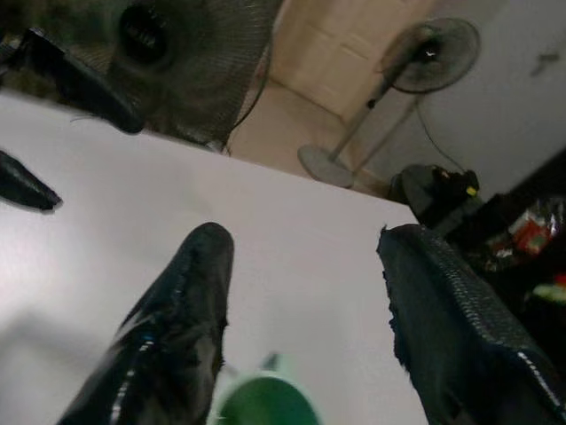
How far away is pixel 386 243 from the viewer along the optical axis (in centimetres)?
9.7

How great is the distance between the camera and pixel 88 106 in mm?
218

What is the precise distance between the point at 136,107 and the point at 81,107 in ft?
0.107

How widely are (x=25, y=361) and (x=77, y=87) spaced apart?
0.189 meters

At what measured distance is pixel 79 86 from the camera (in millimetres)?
211

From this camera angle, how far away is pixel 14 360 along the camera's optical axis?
0.248 m

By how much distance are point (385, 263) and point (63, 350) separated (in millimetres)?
261

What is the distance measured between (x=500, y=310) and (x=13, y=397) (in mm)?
292

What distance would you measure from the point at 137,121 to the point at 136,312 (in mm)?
186

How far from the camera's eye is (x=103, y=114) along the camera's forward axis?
0.218 meters

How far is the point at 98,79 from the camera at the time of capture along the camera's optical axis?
0.214 meters

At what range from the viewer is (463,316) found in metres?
0.061

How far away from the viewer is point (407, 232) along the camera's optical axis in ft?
0.284

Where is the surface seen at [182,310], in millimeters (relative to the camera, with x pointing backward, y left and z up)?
(-63, 18, -17)

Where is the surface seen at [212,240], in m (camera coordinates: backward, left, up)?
(-0.085, 0.017, -0.007)

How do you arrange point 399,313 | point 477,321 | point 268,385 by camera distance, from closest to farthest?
point 477,321 → point 399,313 → point 268,385

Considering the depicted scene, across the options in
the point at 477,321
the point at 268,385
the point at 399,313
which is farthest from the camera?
the point at 268,385

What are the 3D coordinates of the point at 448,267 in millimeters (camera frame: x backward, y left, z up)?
(-69, -32, -11)

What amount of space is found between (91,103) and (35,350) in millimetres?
178

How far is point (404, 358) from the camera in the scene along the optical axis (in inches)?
3.31

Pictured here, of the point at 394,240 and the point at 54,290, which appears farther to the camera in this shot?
the point at 54,290

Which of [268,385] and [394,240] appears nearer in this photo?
[394,240]

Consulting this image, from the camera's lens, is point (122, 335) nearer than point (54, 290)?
Yes
